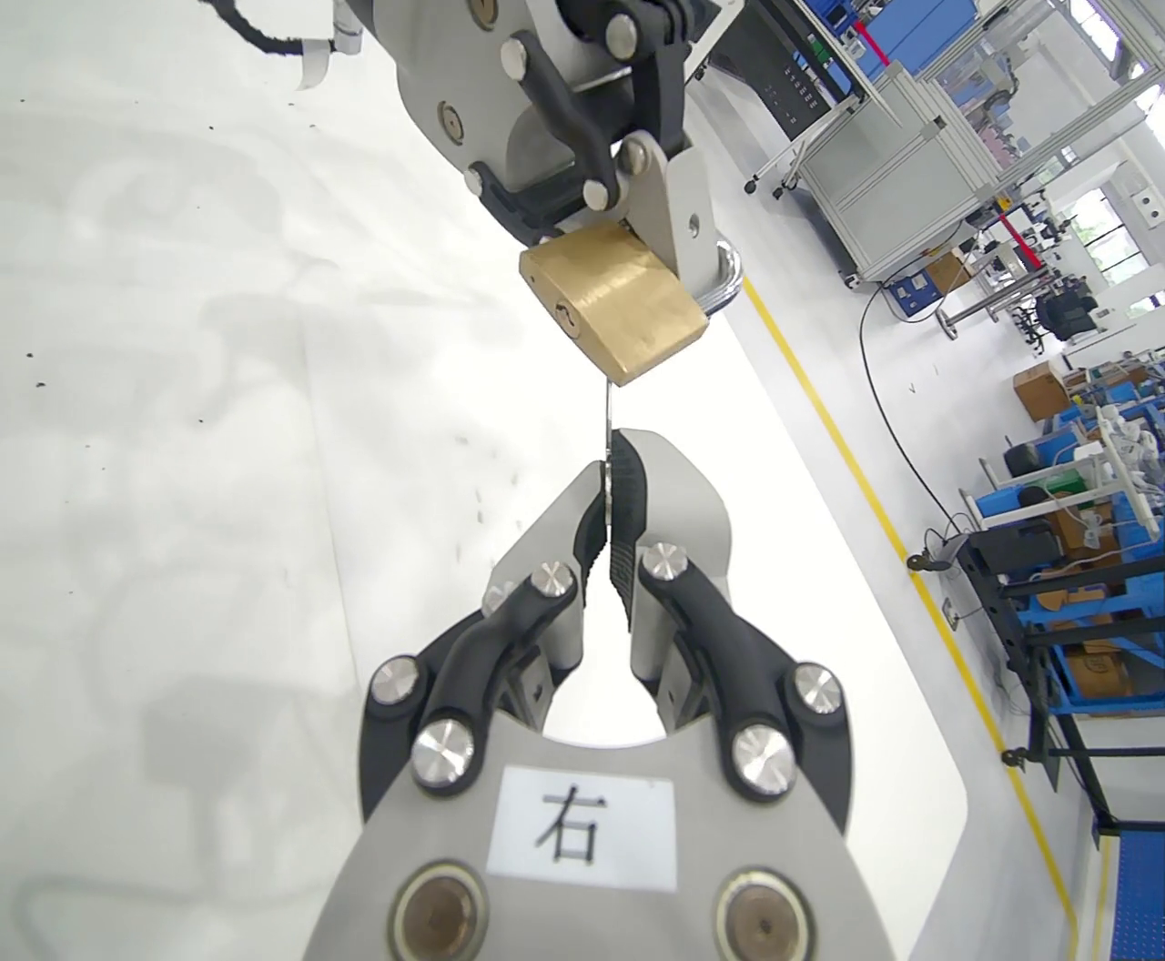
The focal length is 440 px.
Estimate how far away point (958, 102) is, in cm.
216.1
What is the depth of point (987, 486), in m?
2.646
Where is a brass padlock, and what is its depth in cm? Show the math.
Pixel: (601, 281)
Opposite edges: (564, 331), (658, 259)
Apparent size = sqrt((658 - 564)^2 + (331 - 259)^2) = 118 px
Real size ≈ 3.3 cm
Distance = focal length * real size / apparent size = 440 * 3.3 / 118 = 12.3 cm
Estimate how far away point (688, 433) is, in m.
0.376
